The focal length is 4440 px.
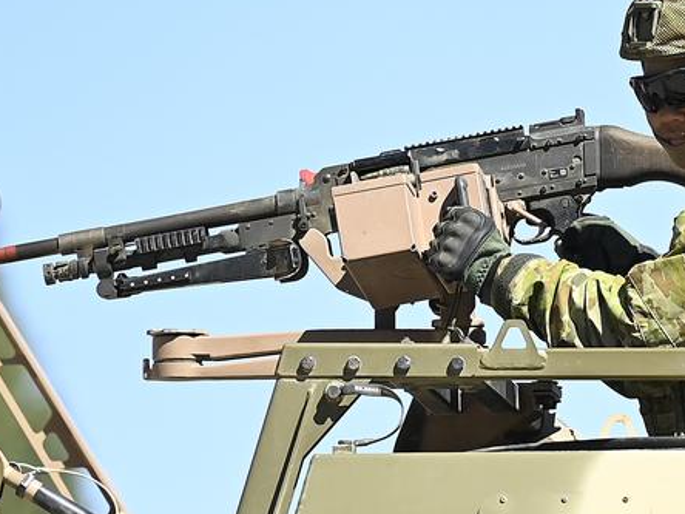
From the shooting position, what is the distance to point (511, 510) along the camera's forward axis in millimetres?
9607

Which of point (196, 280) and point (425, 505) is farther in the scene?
point (196, 280)

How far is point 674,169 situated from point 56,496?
3134 mm

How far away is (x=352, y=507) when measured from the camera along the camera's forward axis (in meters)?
9.70

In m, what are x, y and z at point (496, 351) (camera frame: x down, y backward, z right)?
(0.21, -9.88, 0.34)

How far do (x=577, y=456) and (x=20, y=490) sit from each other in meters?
1.69

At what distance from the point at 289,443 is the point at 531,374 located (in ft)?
1.93

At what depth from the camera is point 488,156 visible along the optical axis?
43.6ft

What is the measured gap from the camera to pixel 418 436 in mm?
12123

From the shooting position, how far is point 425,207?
1185 cm

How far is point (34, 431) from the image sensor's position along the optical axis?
13253 millimetres

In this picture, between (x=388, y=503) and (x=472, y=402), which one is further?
(x=472, y=402)

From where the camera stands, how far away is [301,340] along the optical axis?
11.7 meters

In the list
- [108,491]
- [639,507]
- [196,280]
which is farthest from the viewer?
[196,280]

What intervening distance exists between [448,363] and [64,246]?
14.1ft

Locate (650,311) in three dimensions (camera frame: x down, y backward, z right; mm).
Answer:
(126, -10384, 719)

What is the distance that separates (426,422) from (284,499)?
2.07 m

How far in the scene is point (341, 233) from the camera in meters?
11.8

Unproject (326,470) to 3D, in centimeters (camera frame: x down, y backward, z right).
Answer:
(47, -979, -4)

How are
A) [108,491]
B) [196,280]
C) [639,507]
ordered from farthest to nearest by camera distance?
[196,280] > [108,491] > [639,507]

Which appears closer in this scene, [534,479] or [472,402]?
[534,479]

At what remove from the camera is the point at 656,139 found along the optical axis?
40.3 ft

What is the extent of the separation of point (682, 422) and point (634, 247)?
1581 mm
